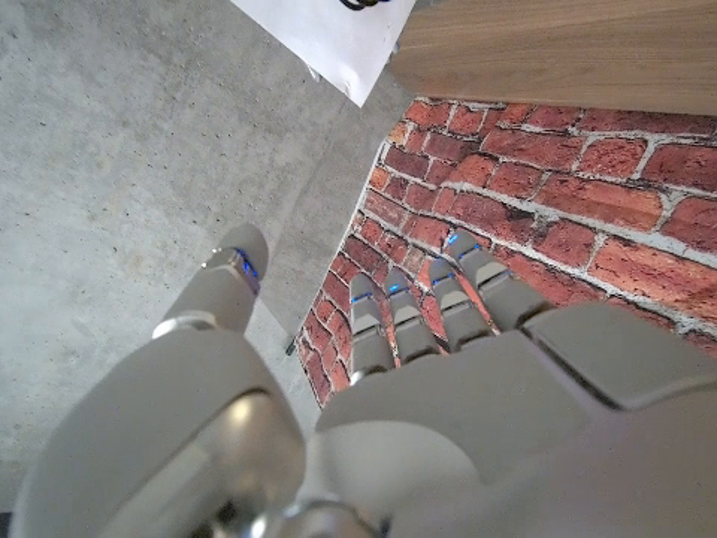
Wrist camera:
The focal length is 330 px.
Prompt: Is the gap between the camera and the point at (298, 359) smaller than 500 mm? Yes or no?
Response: no

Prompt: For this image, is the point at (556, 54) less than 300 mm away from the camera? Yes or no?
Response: no

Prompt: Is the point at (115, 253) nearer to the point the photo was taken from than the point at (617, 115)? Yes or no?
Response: no

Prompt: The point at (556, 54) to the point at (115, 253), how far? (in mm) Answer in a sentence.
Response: The Euclidean distance from the point at (556, 54) to the point at (115, 253) measures 954 mm.

